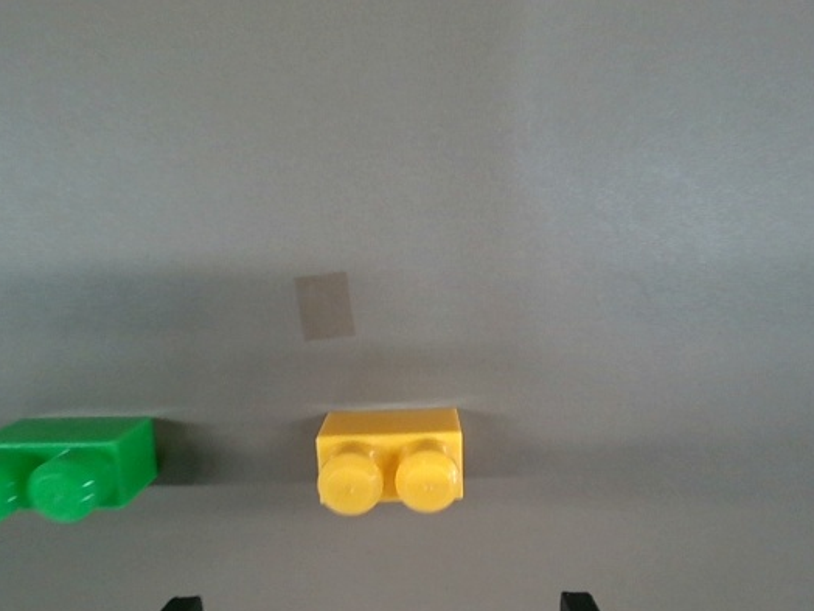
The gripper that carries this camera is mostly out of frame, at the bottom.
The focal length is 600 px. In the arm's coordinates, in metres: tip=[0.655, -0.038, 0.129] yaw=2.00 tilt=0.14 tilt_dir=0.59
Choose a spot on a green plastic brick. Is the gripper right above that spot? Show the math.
Green plastic brick: at (64, 468)
Where the gripper would land: (392, 482)
Offset right in the image ≈ -0.132 m
Offset up in the image ≈ 0.012 m
Image right, in the arm's axes = (cos(yaw), sin(yaw)) = (cos(2.00), sin(2.00)) = (-0.416, 0.909)
Image up, in the arm's axes = (-sin(yaw), cos(yaw)) = (-0.909, -0.416)
Move = offset right · image right + offset up · image up = -0.132 · (-0.416, 0.909) + 0.012 · (-0.909, -0.416) = (0.044, -0.125) m
Goal = tip + move = (0.655, -0.038) + (0.044, -0.125) = (0.699, -0.163) m
Length of the move = √(0.044² + (-0.125)²) = 0.133 m
Lined up (within 0.02 m)? 0.133 ≥ 0.02, so no
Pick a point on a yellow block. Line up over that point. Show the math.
Yellow block: at (378, 456)
Where the gripper would land: (392, 482)
Offset right in the image ≈ -0.007 m
Offset up in the image ≈ 0.006 m
Image right, in the arm's axes = (cos(yaw), sin(yaw)) = (cos(2.00), sin(2.00)) = (-0.416, 0.909)
Image up, in the arm's axes = (-sin(yaw), cos(yaw)) = (-0.909, -0.416)
Move = offset right · image right + offset up · image up = -0.007 · (-0.416, 0.909) + 0.006 · (-0.909, -0.416) = (-0.003, -0.009) m
Goal = tip + move = (0.655, -0.038) + (-0.003, -0.009) = (0.652, -0.047) m
Length of the move = √((-0.003)² + (-0.009)²) = 0.009 m
Lined up before the move (within 0.02 m)? 0.009 < 0.02, so yes
